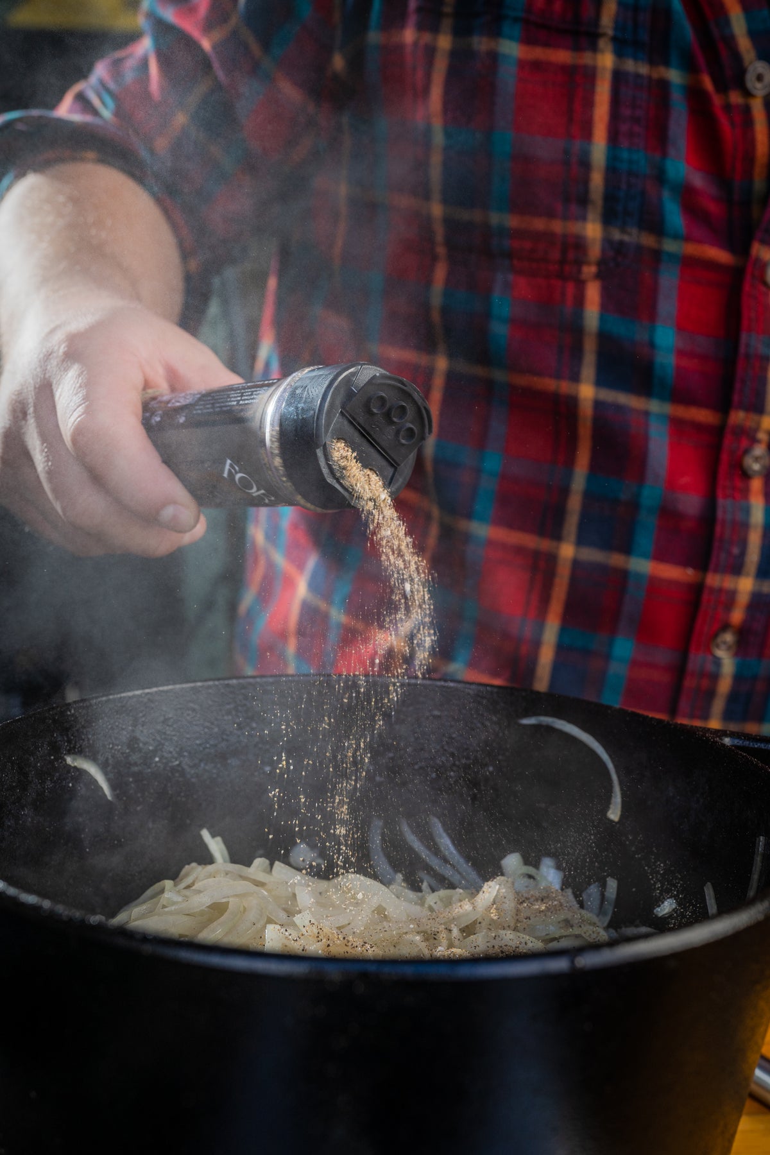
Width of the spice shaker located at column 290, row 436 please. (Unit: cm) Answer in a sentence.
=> The spice shaker located at column 290, row 436 is approximately 4.6 centimeters in width.
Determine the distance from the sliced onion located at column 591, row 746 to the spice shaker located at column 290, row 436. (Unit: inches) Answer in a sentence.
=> The segment joining the sliced onion located at column 591, row 746 and the spice shaker located at column 290, row 436 has a length of 6.5 inches.
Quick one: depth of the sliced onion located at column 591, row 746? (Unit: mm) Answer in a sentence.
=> Along the camera's viewing axis, the sliced onion located at column 591, row 746 is 488 millimeters out.
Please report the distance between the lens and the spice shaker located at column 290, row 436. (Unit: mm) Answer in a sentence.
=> From the lens, the spice shaker located at column 290, row 436 is about 446 millimeters away.
